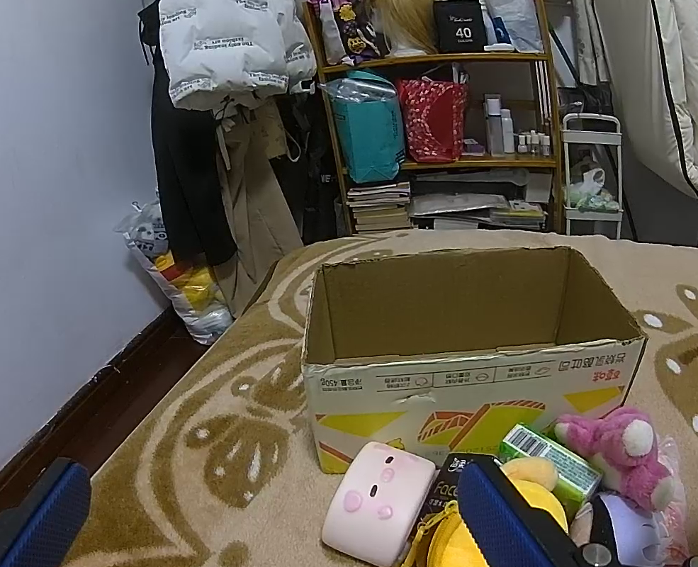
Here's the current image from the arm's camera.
<question>Which sits further from the lens, the spot at pixel 368,407 or the spot at pixel 443,118?</question>
<answer>The spot at pixel 443,118.</answer>
<question>How far back from the lens is the spot at pixel 423,227? [inches] A rough figure will do.</question>
<answer>54 inches.</answer>
<question>Say which is nearer to the lens: the spot at pixel 23,517 or the spot at pixel 351,125.</question>
<answer>The spot at pixel 23,517.</answer>
<question>What depth does the camera see the spot at pixel 311,63 at? [inches] A rough figure will do.</question>
<answer>44 inches.</answer>
<question>Roughly how far is the spot at pixel 443,118 from the spot at pixel 368,407 in the actual scene? [inches] A rough figure will do.</question>
<answer>44 inches.</answer>
<question>Please tell me the depth of the spot at pixel 18,356 as seen from the camera. [inches] A rough figure will do.</question>
<answer>33 inches.</answer>
